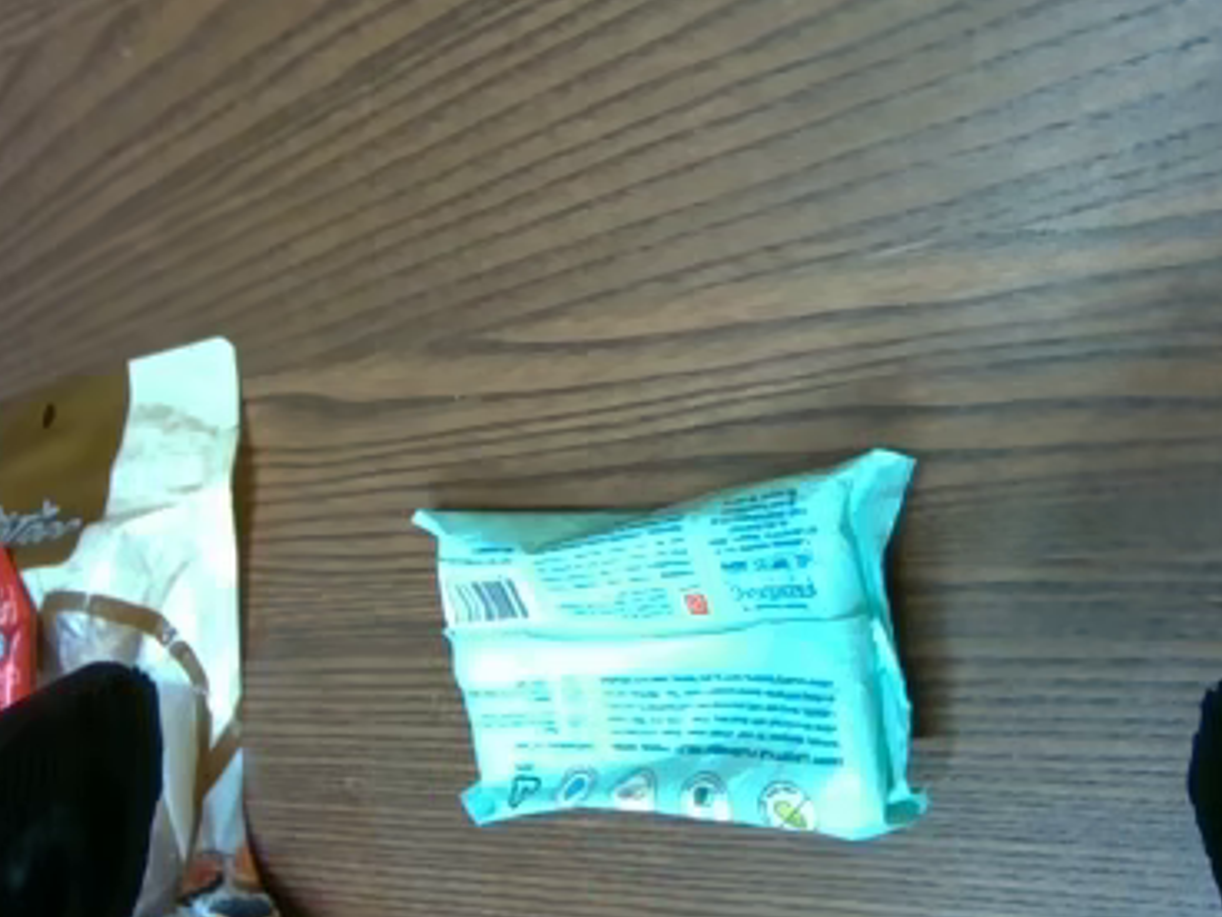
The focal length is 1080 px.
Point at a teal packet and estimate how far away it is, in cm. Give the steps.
Location: (675, 662)
Opposite edges: (666, 510), (707, 820)
Apparent span = √((707 − 666)² + (820 − 510)²) = 313 px
Real span ≈ 6.5 cm
Depth = focal length × real span / apparent span = 1080 × 6.5 / 313 = 22.4 cm
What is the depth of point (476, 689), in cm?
26.2
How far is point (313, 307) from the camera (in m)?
0.300
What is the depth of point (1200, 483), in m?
0.211
